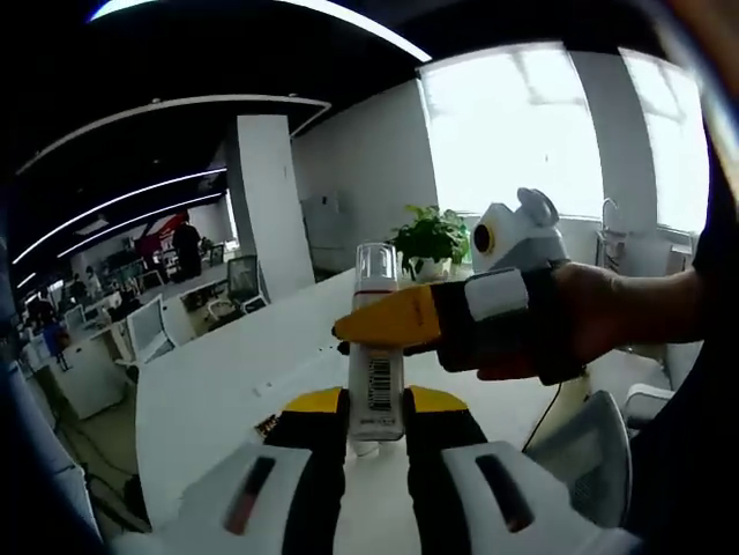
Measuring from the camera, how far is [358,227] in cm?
334.7

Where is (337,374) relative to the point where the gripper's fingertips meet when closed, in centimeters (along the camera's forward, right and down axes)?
(48.1, -9.4, 20.3)

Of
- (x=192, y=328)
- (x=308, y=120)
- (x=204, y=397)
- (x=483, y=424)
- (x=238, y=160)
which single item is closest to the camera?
(x=483, y=424)

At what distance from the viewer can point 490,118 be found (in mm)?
1840

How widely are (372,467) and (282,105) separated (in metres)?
3.645

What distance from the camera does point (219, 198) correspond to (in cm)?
480.0

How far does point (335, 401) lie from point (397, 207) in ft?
9.567

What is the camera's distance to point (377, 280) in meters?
0.147

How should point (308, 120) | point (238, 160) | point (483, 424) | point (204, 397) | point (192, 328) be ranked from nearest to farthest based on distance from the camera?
point (483, 424), point (204, 397), point (192, 328), point (238, 160), point (308, 120)

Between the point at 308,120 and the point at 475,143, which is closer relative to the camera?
the point at 475,143

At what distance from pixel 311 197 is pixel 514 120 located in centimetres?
304.5

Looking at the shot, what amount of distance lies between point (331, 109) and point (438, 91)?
5.421 ft

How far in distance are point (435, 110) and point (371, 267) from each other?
2800 mm

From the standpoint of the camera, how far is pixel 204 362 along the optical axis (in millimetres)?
699

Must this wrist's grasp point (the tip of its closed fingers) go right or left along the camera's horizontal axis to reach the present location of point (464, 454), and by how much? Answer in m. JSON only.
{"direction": "right", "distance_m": 0.029}

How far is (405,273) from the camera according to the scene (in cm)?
129.2

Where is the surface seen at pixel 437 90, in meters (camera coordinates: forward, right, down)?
(2.042, 0.693, -2.057)

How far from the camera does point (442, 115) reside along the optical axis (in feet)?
7.017

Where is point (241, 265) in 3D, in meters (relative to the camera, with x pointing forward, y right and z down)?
(2.085, -1.261, -0.118)

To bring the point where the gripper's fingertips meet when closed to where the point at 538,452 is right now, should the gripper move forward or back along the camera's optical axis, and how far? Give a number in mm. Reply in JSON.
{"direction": "forward", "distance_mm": 128}

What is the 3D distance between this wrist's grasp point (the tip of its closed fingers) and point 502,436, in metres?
0.396

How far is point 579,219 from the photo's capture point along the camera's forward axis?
1.571 m

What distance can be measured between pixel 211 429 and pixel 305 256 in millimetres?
2927

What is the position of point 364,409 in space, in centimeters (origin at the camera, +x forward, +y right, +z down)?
(10.2, -0.5, 6.2)

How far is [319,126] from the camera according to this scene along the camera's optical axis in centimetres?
321.2

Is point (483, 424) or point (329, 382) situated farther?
point (329, 382)

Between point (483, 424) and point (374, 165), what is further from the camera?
point (374, 165)
